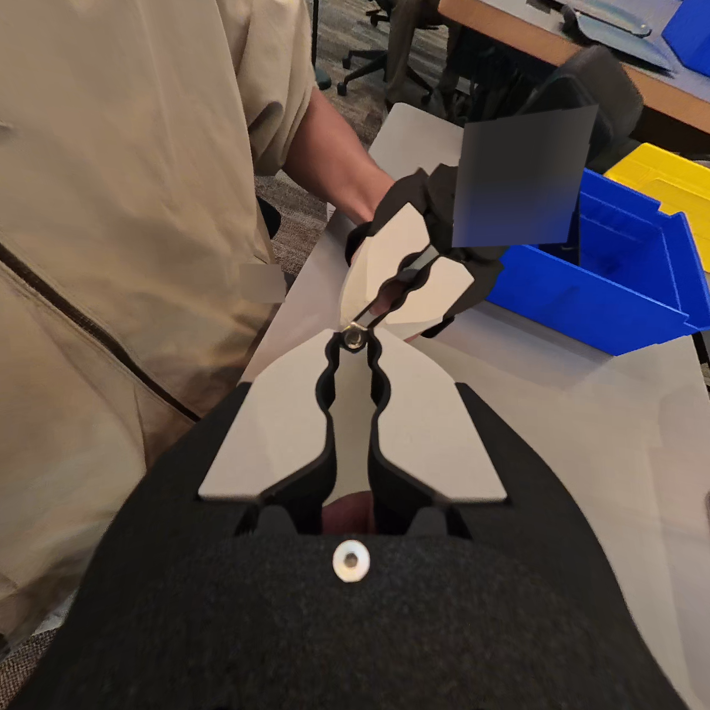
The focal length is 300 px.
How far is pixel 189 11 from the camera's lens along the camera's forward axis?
200 millimetres

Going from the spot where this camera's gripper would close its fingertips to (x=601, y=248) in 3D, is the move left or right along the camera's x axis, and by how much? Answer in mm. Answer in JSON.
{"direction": "right", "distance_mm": 394}

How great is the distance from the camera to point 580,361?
394 mm

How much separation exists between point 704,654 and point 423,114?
840mm

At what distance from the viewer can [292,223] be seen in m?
1.390

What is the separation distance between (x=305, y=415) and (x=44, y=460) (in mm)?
234

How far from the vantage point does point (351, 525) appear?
24.5cm

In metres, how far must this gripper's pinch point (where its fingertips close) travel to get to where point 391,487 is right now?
0.084

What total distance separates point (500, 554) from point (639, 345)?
1.539 feet

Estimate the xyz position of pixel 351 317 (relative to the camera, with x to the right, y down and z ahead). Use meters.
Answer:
(-0.002, -0.020, 0.161)

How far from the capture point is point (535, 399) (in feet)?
1.161

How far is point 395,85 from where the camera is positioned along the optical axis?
1895 mm

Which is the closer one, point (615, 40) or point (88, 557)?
point (88, 557)

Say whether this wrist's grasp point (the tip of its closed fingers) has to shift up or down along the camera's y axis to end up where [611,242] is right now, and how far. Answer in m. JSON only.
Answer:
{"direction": "up", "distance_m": 0.166}

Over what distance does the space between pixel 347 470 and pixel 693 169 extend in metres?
0.744

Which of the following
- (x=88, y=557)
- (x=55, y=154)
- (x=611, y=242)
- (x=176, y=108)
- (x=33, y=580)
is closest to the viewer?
(x=55, y=154)

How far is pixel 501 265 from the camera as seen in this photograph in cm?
21.2

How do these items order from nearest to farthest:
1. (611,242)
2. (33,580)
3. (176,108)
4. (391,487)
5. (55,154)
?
(391,487) → (55,154) → (176,108) → (33,580) → (611,242)

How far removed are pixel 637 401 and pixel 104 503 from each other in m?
0.597

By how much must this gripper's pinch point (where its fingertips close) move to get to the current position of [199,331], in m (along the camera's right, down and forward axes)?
(-0.155, -0.014, 0.154)

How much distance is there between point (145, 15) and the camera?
181mm

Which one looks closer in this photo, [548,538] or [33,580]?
[548,538]

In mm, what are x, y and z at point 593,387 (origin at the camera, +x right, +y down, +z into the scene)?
(304, 42, 380)

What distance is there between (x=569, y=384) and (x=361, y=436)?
279 mm

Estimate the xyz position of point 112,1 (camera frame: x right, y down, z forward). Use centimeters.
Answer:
(-13.2, -19.2, 16.2)

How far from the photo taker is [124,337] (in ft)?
0.770

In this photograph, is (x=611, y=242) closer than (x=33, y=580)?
No
